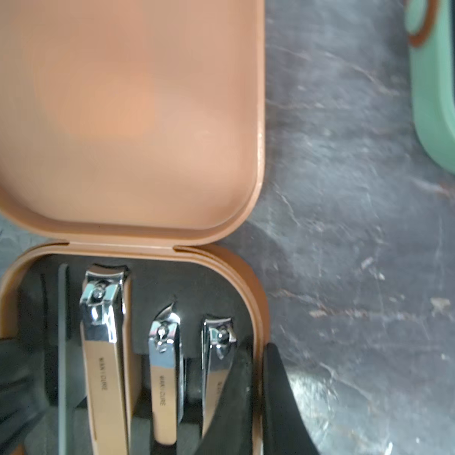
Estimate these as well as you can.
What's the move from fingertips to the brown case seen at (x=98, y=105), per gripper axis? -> 6.2 cm to the left, 8.1 cm up, 4.3 cm forward
